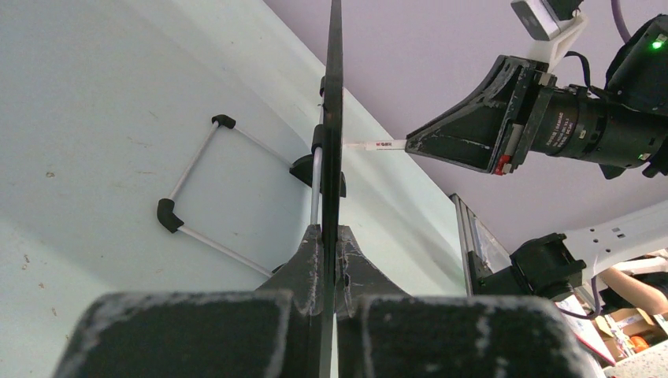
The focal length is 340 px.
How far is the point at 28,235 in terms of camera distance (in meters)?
0.182

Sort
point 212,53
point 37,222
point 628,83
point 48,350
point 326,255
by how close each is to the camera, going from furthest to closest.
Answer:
point 212,53 > point 628,83 > point 37,222 > point 48,350 > point 326,255

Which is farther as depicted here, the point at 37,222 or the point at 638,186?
the point at 638,186

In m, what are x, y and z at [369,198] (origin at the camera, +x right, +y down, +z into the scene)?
(0.048, 0.013, 0.498)

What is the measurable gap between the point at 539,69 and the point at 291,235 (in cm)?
26.2

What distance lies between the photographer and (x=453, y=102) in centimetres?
72.1

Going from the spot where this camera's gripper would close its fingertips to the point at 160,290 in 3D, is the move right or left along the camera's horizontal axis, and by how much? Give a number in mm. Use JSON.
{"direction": "left", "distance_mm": 111}

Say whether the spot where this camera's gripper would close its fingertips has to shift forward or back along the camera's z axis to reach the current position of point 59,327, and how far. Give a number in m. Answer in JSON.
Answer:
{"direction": "forward", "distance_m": 0.020}

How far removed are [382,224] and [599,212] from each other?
611mm

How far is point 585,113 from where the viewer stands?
28.3cm

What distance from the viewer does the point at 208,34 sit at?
44.6 cm

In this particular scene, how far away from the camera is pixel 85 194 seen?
0.216 m

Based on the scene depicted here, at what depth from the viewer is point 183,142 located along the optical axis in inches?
11.93

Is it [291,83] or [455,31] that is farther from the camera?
[455,31]

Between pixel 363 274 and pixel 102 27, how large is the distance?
0.362m

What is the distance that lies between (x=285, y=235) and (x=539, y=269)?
398mm

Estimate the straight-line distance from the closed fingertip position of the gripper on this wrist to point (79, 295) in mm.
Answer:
147

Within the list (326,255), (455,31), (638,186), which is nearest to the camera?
(326,255)

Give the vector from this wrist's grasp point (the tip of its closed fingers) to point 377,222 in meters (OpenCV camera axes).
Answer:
(0.059, 0.027, 0.324)

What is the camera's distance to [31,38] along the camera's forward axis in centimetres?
25.3

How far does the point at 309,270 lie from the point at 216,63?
39.7 cm

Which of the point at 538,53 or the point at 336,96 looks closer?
the point at 336,96

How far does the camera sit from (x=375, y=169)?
578 millimetres

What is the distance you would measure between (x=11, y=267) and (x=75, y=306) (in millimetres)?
35

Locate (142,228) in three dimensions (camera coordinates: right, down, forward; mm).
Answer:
(-132, 27, 229)

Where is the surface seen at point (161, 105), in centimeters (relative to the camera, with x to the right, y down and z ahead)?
(-16.1, -7.7, 30.9)

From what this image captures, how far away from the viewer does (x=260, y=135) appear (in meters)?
0.395
